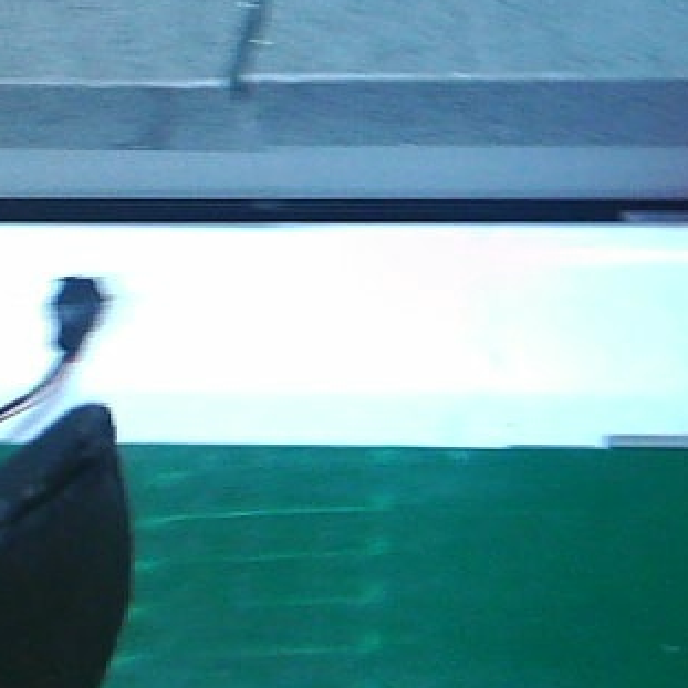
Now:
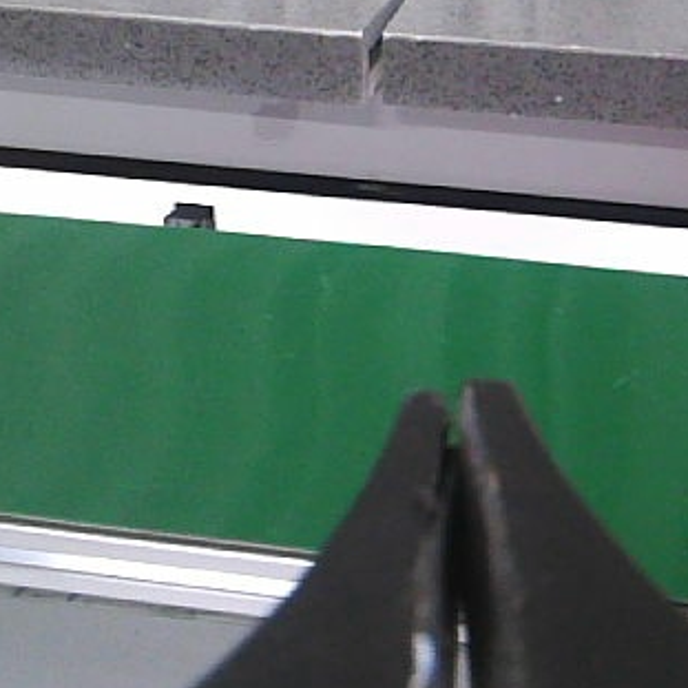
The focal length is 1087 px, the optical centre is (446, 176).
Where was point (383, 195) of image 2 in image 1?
[280, 214]
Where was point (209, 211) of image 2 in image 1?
[93, 288]
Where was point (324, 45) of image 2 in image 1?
[178, 98]
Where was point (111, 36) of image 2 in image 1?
out of view
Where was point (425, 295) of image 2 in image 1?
[323, 526]
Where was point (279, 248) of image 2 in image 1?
[162, 467]
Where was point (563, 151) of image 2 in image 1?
[465, 161]
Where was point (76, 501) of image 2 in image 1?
out of view
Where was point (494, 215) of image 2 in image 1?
[400, 230]
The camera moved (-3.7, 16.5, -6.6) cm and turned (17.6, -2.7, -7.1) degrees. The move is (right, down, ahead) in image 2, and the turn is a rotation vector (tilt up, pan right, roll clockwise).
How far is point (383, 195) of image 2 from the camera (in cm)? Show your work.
Same point in image 1: (280, 214)
Lens distortion: small
Without the rotation = (280, 214) rotated by (-17.6, 2.7, 7.1) degrees = (299, 541)
Parallax in y = 541 - 195 = 346 px
Pixels from centre = 541 - 176 = 365 px
Depth = (focal length * move down - pixels from centre * move ahead) / parallax = (1087 * 16.5 - 365 * (-6.6)) / 346 = (17935.5 - (-2409)) / 346 = 20344.5 / 346 = 58.8 cm
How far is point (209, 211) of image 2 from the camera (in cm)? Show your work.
Same point in image 1: (93, 288)
Lens distortion: small
Without the rotation = (93, 288) rotated by (-17.6, 2.7, 7.1) degrees = (91, 597)
Parallax in y = 597 - 211 = 386 px
Pixels from centre = 597 - 176 = 421 px
Depth = (focal length * move down - pixels from centre * move ahead) / parallax = (1087 * 16.5 - 421 * (-6.6)) / 386 = (17935.5 - (-2778.6)) / 386 = 20714.1 / 386 = 53.7 cm
